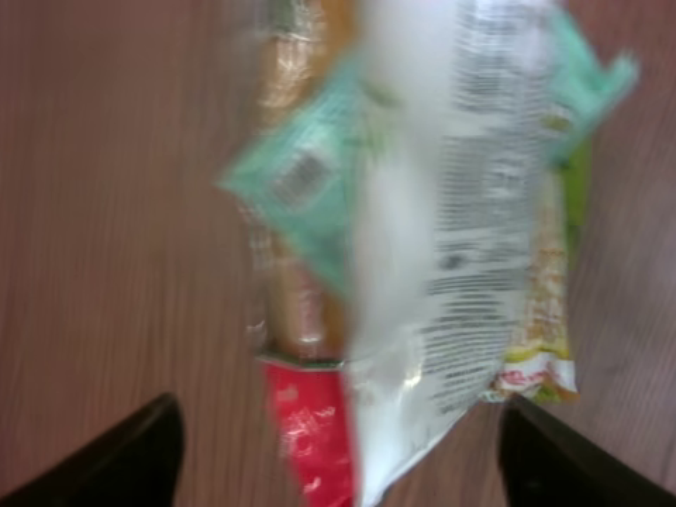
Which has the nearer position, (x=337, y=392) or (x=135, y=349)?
(x=337, y=392)

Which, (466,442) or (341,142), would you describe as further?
(466,442)

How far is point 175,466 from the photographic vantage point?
0.091 meters

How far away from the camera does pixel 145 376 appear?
268mm

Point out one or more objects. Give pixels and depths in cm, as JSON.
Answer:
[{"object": "white printed label", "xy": [471, 241], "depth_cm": 14.6}, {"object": "teal packet", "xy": [314, 141], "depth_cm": 16.9}, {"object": "green-yellow packet", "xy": [541, 351], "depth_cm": 18.8}, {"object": "red packet", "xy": [309, 421], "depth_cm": 19.3}]

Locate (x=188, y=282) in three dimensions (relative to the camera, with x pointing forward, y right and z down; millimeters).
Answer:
(252, -83, 16)

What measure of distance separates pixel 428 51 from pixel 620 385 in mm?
200

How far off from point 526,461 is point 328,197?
0.373ft

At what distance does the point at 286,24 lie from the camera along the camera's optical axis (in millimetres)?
191

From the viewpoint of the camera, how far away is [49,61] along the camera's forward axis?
24.0 centimetres

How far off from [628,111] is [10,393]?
1.241 ft

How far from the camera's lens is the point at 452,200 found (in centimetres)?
13.7

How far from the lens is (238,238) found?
0.797ft

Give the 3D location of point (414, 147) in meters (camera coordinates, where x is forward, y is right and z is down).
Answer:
(0.128, 0.021, -0.030)

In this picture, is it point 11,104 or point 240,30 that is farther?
point 11,104

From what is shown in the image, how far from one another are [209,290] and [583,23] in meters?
0.224

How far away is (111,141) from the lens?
0.798 feet

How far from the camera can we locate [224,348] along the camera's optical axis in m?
0.257
